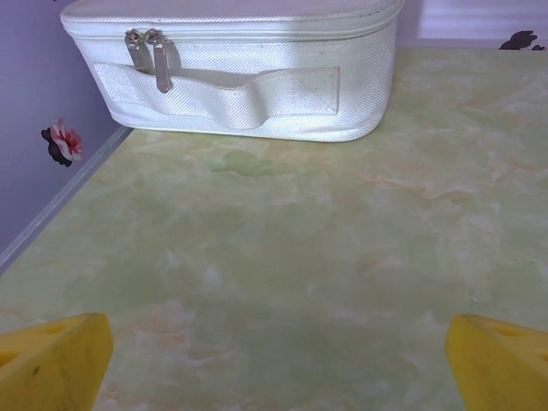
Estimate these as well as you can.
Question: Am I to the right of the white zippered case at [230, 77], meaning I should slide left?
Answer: Yes

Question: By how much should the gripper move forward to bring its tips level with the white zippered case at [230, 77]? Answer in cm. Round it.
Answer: Roughly 17 cm

